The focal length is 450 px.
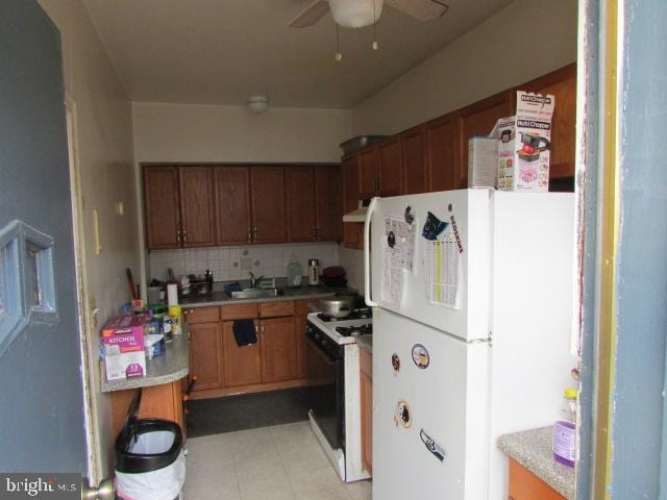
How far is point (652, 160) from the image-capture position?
14.9 inches

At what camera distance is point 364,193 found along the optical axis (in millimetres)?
3318

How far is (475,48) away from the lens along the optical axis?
8.13ft

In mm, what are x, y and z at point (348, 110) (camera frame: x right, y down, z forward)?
(148, -1361, 4367)

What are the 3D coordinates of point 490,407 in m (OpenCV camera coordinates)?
(0.50, 0.50, 1.43)

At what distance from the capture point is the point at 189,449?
9.86ft

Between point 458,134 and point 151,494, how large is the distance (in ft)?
7.02

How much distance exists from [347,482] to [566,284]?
1.77 m

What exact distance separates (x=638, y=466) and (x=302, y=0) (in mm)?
2295

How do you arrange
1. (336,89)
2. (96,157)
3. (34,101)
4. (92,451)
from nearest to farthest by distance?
(34,101) < (92,451) < (96,157) < (336,89)

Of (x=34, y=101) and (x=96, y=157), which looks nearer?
(x=34, y=101)

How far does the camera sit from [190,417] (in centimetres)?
355

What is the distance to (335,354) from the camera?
260 centimetres

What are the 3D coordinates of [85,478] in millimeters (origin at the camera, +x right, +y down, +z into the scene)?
(-450, 416, 811)

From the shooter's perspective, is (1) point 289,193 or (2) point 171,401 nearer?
(2) point 171,401

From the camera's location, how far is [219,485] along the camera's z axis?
258cm

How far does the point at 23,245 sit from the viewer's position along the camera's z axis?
64 centimetres

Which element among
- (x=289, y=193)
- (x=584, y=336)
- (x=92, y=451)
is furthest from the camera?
(x=289, y=193)

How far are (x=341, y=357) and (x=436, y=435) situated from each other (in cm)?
100

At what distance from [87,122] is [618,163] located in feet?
7.41

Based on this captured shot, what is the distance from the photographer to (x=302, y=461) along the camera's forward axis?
2.82m

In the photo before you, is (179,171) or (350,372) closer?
(350,372)

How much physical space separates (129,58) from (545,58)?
95.9 inches
